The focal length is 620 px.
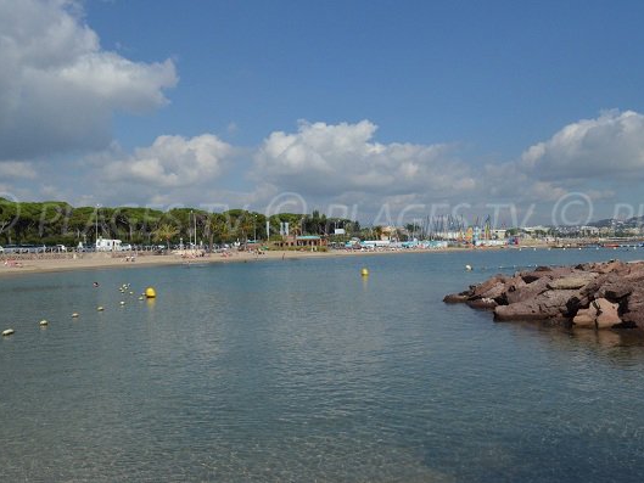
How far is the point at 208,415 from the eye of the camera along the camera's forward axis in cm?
1718

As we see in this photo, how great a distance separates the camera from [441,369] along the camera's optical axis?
881 inches

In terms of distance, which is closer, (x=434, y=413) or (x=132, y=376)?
(x=434, y=413)

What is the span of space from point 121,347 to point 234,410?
1279 cm

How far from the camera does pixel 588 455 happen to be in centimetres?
1369

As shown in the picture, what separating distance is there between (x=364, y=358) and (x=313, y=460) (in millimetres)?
11149

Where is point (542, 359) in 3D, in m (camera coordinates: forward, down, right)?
(23.77, 4.53, 8.44)

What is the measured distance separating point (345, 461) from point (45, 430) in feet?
26.6

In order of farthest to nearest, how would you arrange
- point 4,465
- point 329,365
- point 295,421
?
1. point 329,365
2. point 295,421
3. point 4,465

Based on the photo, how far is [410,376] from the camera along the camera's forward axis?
69.9ft

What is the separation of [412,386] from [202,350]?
10.8 m

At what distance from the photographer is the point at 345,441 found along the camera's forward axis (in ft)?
48.9

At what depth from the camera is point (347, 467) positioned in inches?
521

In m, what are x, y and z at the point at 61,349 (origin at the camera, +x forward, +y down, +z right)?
(28.05, 4.91, -11.79)

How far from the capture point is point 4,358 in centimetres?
2616

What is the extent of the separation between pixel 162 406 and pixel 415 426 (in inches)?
294

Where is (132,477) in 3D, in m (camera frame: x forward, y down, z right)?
(12.95, 4.93, -3.97)

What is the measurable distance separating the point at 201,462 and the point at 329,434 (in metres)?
3.30

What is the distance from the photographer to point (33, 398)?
19.3 m

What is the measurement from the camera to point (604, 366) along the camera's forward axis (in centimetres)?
2223

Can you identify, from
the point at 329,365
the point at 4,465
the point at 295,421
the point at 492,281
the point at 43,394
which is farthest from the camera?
the point at 492,281

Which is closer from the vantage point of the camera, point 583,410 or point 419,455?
point 419,455

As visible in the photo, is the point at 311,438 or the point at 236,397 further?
the point at 236,397
